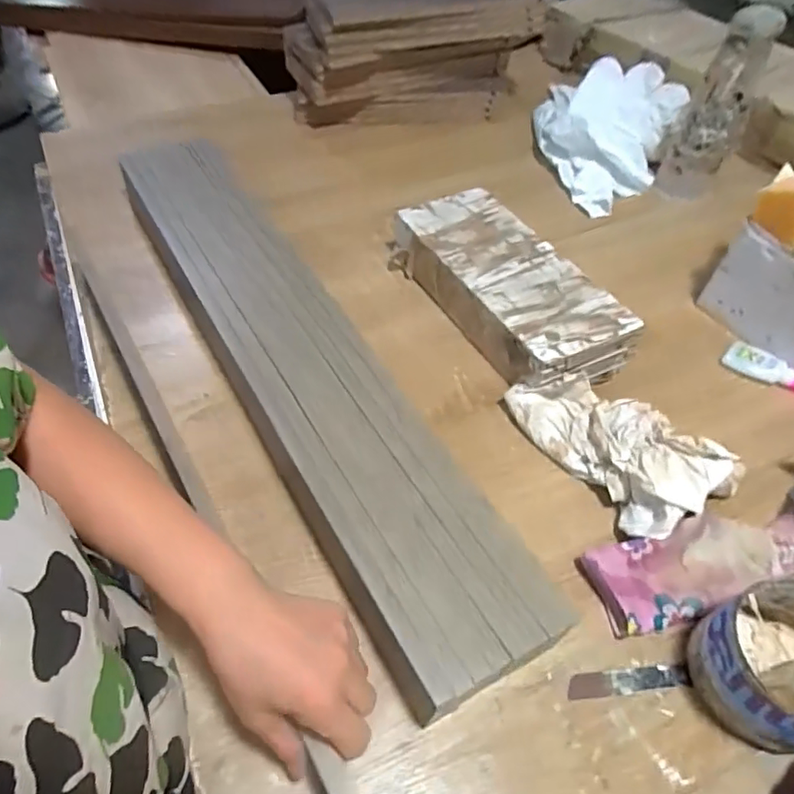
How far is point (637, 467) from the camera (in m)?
0.51
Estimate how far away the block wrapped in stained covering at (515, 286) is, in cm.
66.8
